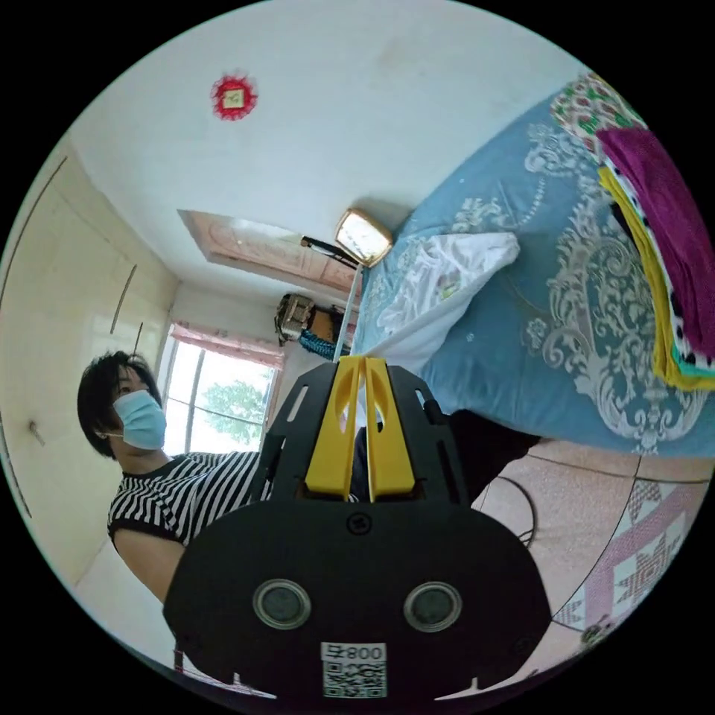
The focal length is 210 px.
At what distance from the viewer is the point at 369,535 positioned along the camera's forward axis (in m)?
0.04

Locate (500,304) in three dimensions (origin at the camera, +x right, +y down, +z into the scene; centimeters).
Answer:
(31.9, -13.3, 40.0)

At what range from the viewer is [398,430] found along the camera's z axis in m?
0.08

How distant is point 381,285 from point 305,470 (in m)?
1.25

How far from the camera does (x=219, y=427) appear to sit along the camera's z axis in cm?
325.7

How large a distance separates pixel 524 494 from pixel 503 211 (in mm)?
1015

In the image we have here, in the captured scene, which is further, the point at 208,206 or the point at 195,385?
the point at 195,385

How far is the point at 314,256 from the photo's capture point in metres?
1.86

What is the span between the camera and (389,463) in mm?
65

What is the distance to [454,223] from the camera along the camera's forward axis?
614 millimetres

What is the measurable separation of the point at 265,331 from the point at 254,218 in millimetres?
2267

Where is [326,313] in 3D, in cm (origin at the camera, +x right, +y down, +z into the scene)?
(-48.3, -71.8, 292.5)

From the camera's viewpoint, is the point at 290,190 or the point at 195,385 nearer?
the point at 290,190

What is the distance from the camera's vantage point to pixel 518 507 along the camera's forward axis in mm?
586

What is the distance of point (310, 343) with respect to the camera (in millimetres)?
3035

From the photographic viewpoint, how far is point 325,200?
1038 mm

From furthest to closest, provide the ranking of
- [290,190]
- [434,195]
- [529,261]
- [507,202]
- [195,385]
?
[195,385]
[290,190]
[434,195]
[507,202]
[529,261]

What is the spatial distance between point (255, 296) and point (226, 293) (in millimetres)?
677

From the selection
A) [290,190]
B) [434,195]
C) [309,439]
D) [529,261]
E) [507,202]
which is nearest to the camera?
[309,439]

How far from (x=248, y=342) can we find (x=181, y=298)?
164.8 centimetres

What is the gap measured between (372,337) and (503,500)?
1049mm

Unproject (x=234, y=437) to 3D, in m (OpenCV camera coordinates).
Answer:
(-2.348, 1.373, 3.334)

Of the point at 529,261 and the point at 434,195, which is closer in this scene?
the point at 529,261
